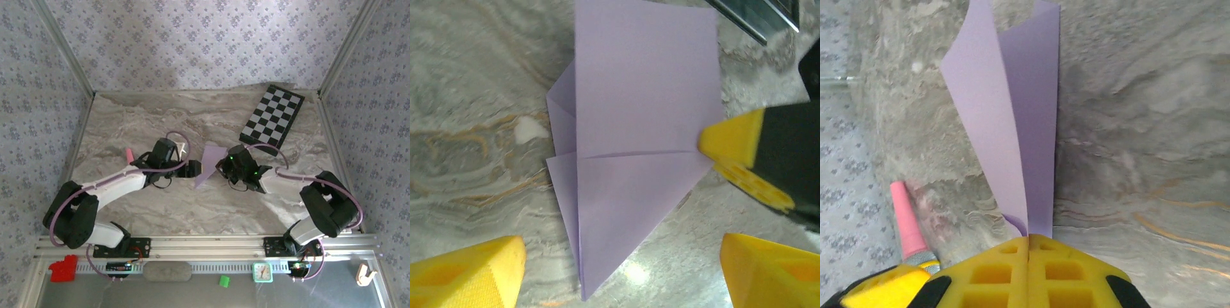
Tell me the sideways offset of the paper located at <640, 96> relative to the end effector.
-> right by 0.011 m
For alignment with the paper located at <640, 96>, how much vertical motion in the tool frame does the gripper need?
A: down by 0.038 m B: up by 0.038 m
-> B
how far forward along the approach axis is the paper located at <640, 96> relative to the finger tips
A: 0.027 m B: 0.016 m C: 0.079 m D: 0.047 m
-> C
